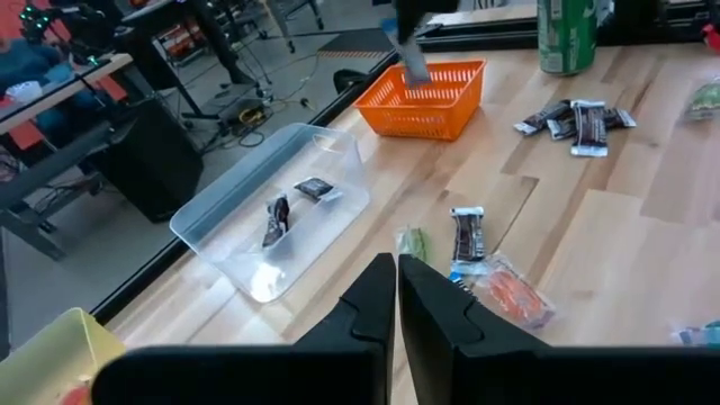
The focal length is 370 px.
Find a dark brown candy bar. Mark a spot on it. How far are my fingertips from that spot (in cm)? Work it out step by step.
Where the fingertips would meet: at (397, 269), depth ~ 11.0 cm
Dark brown candy bar: at (533, 124), depth ~ 42.0 cm
Ahead = object depth - fingertip depth = 42.0 - 11.0 = 31.0 cm
Right of the fingertips ~ 18.7 cm
Down from the fingertips ~ -11.3 cm
Straight-line distance = sqrt(ahead**2 + right**2 + down**2) = sqrt(31.0**2 + 18.7**2 + (-11.3)**2) = 37.9 cm
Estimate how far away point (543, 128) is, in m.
0.42
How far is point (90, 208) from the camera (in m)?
2.86
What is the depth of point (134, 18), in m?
2.74
